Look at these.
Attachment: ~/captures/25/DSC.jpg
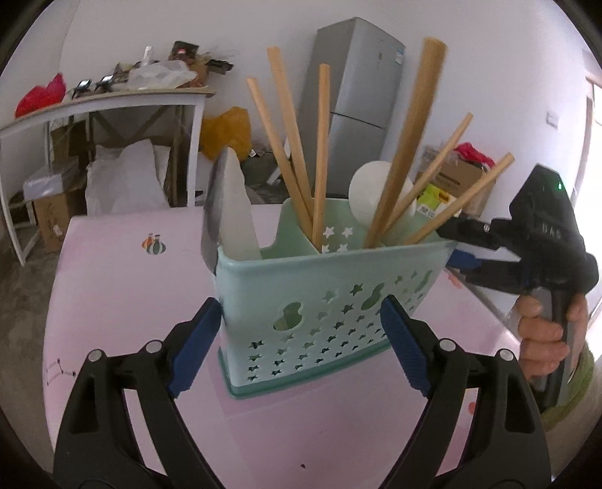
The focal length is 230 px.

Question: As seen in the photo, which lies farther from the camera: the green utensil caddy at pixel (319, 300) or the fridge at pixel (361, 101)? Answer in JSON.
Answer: {"result": "fridge"}

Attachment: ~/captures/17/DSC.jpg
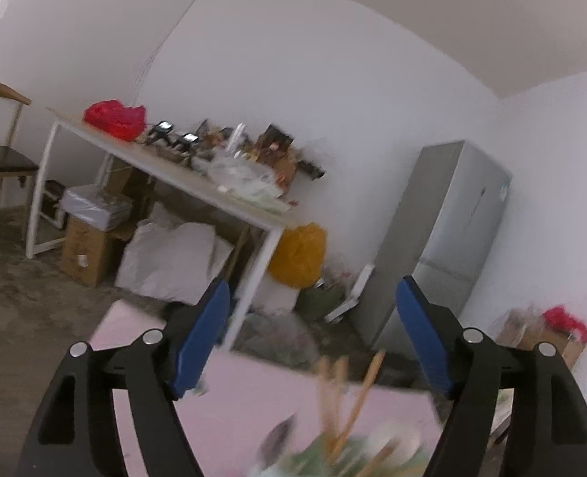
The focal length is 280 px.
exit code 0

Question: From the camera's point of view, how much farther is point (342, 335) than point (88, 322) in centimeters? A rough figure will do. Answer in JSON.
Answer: {"result_cm": 107}

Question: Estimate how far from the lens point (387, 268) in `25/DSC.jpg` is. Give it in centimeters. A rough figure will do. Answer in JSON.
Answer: {"result_cm": 14}

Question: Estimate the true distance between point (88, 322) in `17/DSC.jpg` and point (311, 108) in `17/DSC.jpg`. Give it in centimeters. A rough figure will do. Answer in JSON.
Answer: {"result_cm": 205}

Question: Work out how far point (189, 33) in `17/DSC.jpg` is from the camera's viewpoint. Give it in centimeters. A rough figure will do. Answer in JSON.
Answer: {"result_cm": 184}

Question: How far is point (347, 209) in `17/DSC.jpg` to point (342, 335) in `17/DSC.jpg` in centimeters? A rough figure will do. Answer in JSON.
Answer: {"result_cm": 98}

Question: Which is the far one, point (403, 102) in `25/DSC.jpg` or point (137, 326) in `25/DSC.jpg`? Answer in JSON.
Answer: {"result": "point (403, 102) in `25/DSC.jpg`"}

